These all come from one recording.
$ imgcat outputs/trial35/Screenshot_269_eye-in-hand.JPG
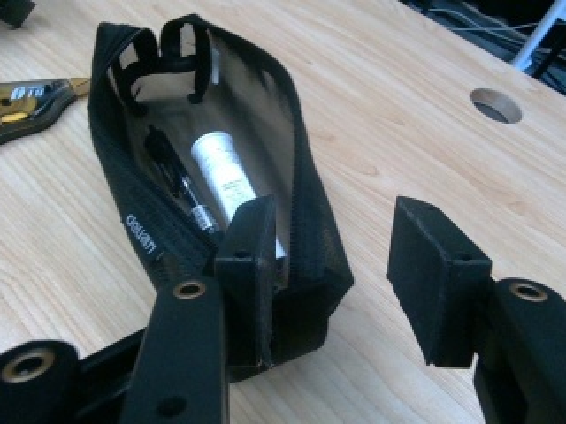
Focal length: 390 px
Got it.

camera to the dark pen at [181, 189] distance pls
22.1 centimeters
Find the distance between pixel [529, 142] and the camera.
31.9 centimeters
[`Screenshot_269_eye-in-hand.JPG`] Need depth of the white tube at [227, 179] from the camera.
21.4 centimeters
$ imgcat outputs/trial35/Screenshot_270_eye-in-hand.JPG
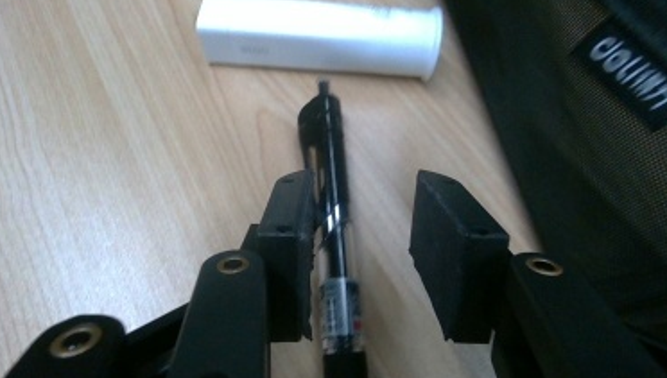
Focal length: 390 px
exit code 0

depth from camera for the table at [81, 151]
13.2 centimeters
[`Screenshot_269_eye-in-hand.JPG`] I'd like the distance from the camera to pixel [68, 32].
30.8 centimeters
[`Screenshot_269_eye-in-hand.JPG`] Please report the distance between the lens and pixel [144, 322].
18.5 centimeters
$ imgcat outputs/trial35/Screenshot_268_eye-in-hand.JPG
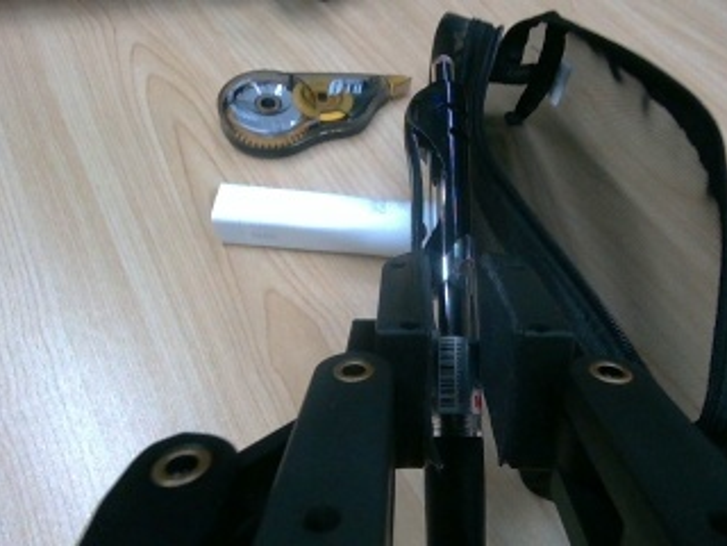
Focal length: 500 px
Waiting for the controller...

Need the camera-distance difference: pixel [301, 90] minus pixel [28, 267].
4.4 centimeters
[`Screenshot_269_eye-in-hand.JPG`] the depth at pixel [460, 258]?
7.3 centimeters
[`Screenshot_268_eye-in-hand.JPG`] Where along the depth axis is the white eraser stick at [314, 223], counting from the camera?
20.4 centimeters
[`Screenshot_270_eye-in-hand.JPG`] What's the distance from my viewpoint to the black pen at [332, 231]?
9.8 centimeters
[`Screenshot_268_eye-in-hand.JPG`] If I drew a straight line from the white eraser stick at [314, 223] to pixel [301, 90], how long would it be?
8.8 centimeters
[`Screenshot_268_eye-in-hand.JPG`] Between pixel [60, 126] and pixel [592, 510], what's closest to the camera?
pixel [592, 510]
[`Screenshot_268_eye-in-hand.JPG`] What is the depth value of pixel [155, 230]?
22.0 centimeters
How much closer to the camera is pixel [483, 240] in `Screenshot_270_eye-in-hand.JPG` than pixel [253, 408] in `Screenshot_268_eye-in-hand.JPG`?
11.2 centimeters
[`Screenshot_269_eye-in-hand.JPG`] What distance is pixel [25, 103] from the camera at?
23.8 centimeters
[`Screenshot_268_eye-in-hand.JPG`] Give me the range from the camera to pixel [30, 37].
28.1 centimeters
